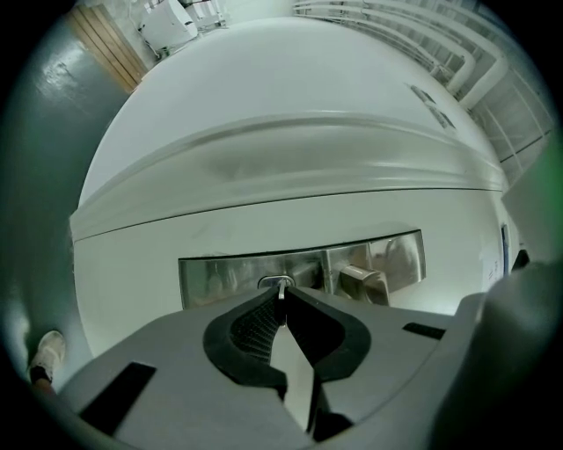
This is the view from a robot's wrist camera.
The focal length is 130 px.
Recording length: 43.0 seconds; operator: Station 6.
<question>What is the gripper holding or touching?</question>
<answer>Its tips are closed around a small metal piece in front of a shiny metal plate.</answer>
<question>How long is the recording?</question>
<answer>43.0 seconds</answer>
<question>Please report the distance between the lens and the spot located at [267, 282]. (Unit: centimeters) Round it. Leave out the unit.</question>
<answer>13</answer>
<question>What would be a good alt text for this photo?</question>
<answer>A wide-angle view of a gripper reaching toward a shiny metal plate on the front of a large white appliance.</answer>
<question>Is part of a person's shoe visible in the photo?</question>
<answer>Yes, a light-coloured shoe is visible at the lower left.</answer>
